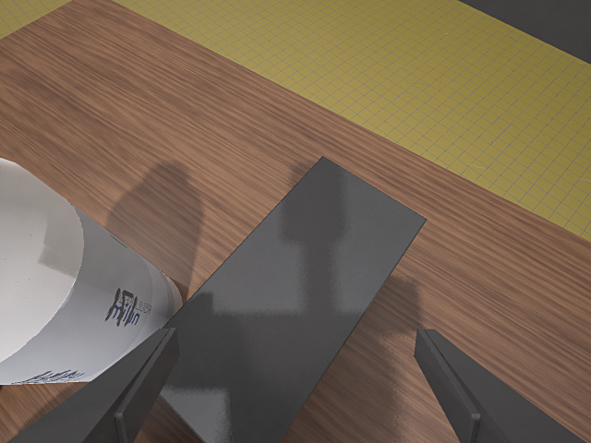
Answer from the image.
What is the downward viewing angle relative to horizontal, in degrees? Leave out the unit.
63
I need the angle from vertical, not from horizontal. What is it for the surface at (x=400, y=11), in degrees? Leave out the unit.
90
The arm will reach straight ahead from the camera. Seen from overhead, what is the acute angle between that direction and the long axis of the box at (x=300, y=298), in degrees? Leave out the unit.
38
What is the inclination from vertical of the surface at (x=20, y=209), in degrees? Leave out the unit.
29
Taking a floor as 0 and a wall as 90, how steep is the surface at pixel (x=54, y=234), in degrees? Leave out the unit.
90
